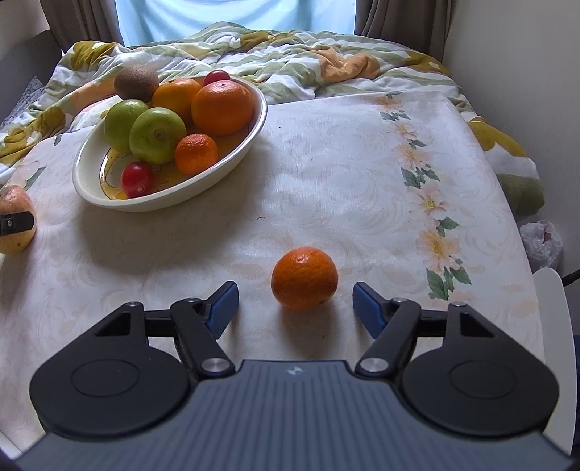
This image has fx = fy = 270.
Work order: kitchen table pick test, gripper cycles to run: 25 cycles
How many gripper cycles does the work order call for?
The work order calls for 25 cycles.
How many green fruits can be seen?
Two green fruits
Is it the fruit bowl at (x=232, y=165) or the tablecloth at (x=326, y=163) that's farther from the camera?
the tablecloth
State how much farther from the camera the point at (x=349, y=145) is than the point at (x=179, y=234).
54 mm
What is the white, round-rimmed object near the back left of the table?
A bowl
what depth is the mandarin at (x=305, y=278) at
137 mm
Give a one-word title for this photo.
Fruit
